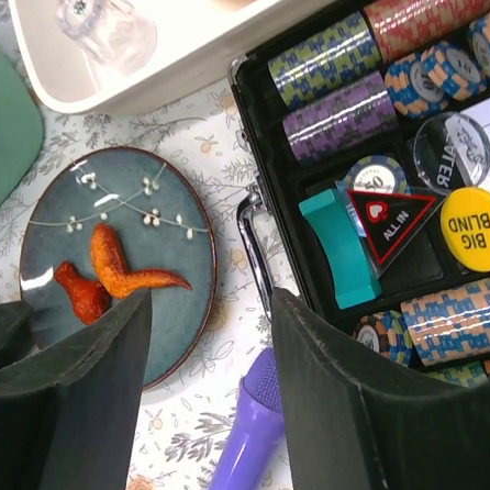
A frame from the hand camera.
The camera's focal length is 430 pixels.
<question>how far is the hand from the blue speckled plate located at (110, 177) at the finger tips</question>
<answer>10.5 inches.</answer>
